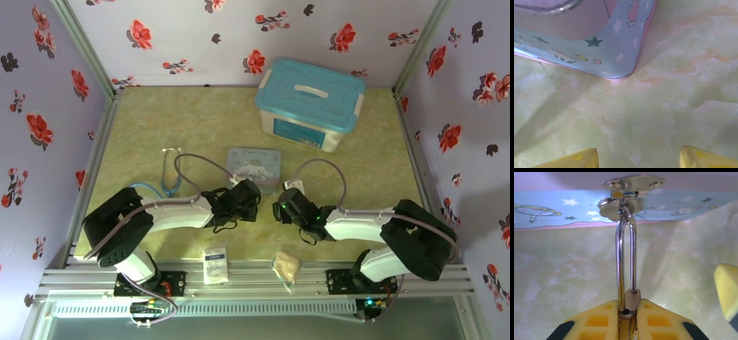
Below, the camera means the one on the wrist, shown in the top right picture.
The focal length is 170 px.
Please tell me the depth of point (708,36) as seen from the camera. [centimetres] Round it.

12 cm

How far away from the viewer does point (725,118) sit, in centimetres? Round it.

10 cm

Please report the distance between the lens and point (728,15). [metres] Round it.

0.12 m

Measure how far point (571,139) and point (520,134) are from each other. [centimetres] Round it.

4 cm

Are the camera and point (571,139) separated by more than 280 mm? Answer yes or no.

no

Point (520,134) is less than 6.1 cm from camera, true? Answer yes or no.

no

